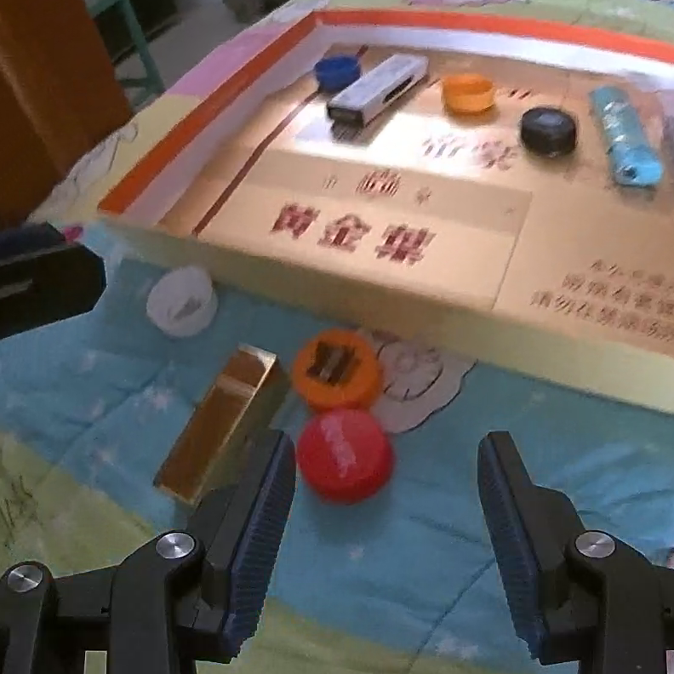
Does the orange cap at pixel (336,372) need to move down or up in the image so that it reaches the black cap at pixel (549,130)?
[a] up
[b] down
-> [a]
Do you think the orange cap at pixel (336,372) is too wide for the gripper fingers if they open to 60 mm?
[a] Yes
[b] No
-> [b]
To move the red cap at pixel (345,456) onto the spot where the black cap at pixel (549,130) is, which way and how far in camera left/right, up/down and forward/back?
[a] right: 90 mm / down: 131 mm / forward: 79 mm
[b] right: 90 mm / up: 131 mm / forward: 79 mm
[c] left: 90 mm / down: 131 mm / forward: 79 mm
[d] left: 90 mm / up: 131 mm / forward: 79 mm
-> [b]
